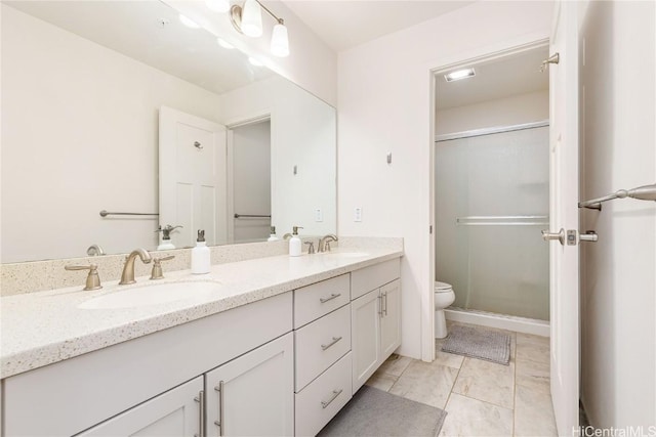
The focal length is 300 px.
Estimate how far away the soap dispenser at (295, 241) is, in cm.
184.9
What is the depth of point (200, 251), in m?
1.260
